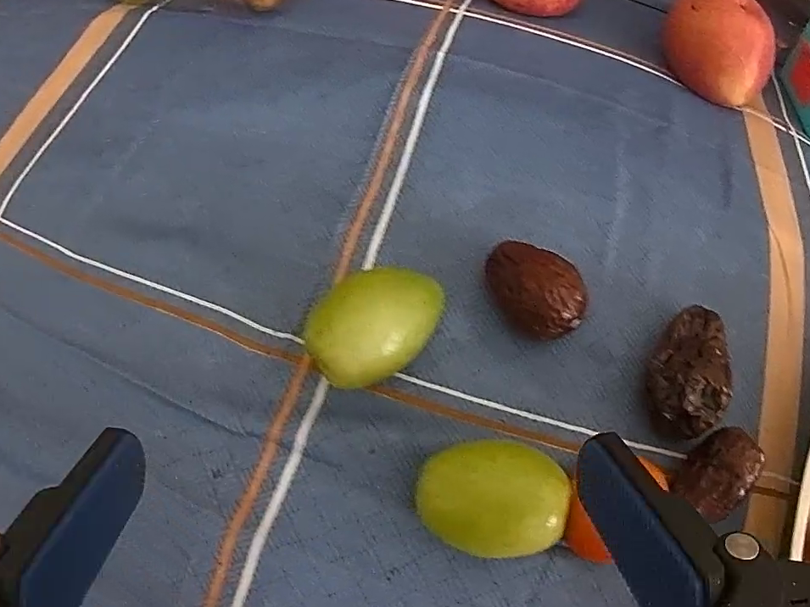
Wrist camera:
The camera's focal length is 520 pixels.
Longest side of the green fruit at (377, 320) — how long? 50 millimeters
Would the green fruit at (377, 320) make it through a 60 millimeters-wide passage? yep
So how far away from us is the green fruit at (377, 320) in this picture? 169 millimeters
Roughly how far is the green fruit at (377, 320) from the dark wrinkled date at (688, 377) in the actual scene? 114 millimeters
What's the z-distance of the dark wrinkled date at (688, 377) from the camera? 156 millimeters
